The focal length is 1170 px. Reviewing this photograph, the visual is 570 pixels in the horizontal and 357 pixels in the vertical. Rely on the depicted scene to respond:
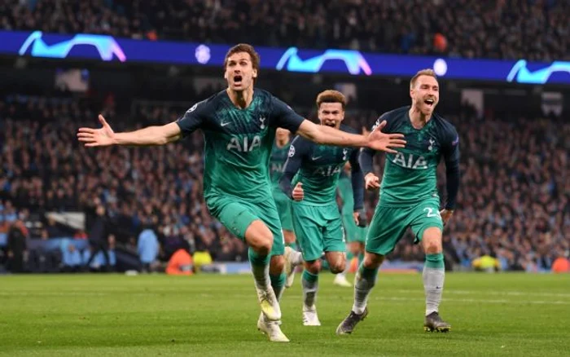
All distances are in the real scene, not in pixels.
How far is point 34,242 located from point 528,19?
23.7m

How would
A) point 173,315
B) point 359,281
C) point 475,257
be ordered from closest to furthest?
point 359,281 < point 173,315 < point 475,257

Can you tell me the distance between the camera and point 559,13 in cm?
4841

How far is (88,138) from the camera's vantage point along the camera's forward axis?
885 cm

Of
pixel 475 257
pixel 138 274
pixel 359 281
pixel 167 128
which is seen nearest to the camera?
pixel 167 128

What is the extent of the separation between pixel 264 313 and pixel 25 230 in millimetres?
23251

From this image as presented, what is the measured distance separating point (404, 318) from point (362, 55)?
29.9 metres

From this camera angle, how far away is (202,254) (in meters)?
34.4

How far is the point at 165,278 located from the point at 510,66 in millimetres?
21194

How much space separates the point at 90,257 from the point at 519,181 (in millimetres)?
19351

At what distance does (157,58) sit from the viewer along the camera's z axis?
4003 centimetres

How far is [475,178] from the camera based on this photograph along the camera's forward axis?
44.5 meters

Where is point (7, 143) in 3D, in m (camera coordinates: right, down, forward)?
(-8.85, -1.13, 37.28)

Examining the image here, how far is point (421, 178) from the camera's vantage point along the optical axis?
1165 centimetres

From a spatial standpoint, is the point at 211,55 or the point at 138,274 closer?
the point at 138,274

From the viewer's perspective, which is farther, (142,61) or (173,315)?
(142,61)

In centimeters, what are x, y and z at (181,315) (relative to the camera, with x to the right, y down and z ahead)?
(-125, 166, 1421)

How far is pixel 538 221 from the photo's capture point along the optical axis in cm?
4291

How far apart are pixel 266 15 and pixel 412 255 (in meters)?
10.8

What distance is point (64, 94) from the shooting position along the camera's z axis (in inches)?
1674

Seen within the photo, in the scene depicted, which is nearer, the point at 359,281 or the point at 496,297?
the point at 359,281

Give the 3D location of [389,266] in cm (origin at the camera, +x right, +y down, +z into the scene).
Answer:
(324, 273, 3612)

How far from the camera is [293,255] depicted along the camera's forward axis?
15.3 m
